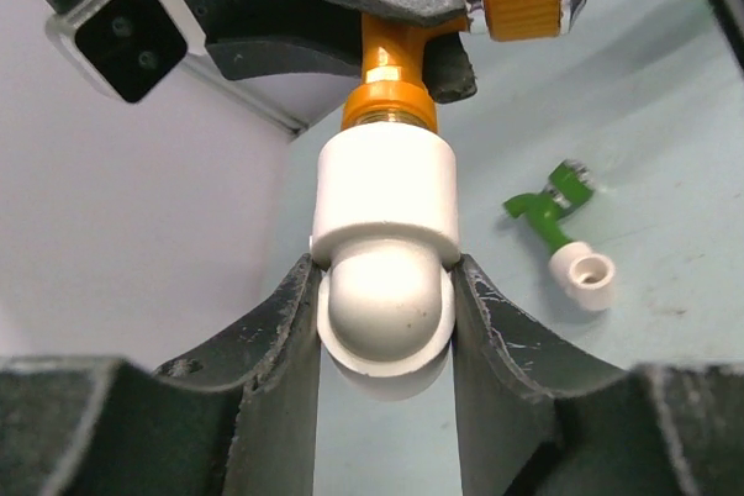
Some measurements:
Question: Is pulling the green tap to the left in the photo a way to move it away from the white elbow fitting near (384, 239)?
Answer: no

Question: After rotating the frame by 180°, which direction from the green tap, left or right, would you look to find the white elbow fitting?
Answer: right

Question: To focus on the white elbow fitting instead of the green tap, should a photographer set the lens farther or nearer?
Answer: nearer

